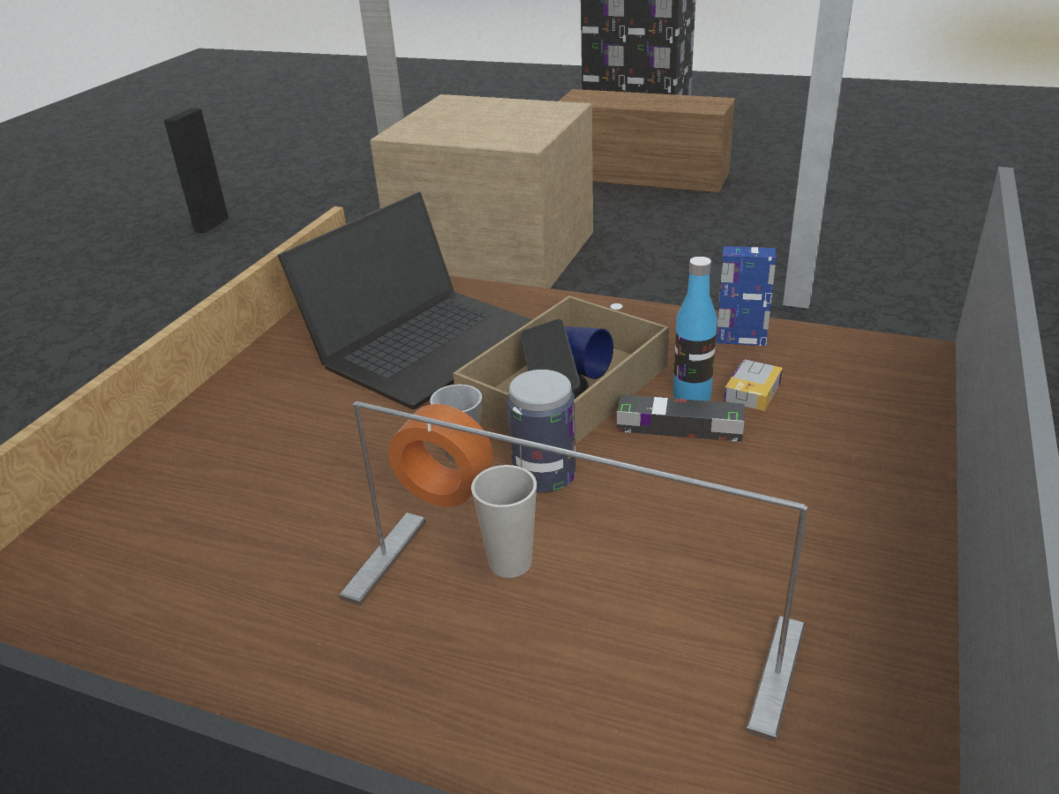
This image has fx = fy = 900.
the cup at <506, 520> camera range (m): 0.92
camera-to-box at <753, 385> distance (m): 1.39
the surface at <349, 266> distance from viewpoint (m): 1.56
measured depth of the surface at <115, 777> (m): 0.87
far object the surface at <446, 303> vs the surface at <679, 389>: surface at <446, 303>
the surface at <706, 393> range from camera (m): 1.40
depth at the surface at <806, 507> (m): 0.83
sensor-to-surface at <800, 731> distance (m): 0.91
